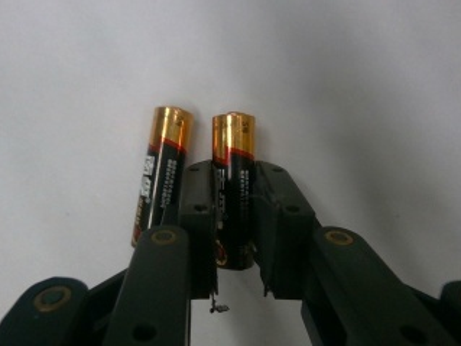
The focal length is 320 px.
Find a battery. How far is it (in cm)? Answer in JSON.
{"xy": [234, 123], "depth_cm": 9.0}
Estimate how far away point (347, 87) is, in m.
0.120
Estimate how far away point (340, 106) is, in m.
0.120
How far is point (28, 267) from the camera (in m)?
0.121
